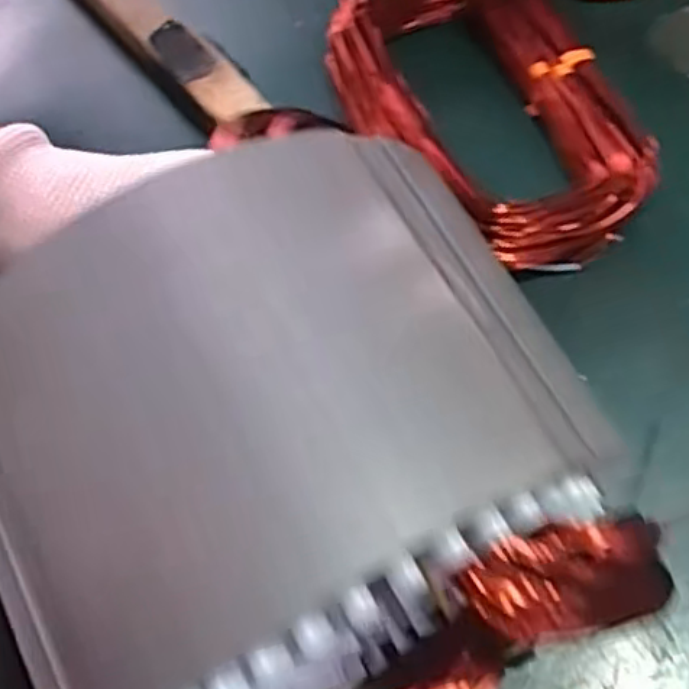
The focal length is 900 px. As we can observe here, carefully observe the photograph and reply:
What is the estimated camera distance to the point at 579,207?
0.394 meters

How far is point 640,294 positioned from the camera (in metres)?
0.414

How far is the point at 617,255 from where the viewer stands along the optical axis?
42.2 cm

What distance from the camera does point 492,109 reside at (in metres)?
0.469

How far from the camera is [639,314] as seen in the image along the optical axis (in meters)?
0.410

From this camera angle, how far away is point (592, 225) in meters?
0.392

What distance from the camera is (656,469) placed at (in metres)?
0.383

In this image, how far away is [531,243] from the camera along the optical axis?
0.396 metres
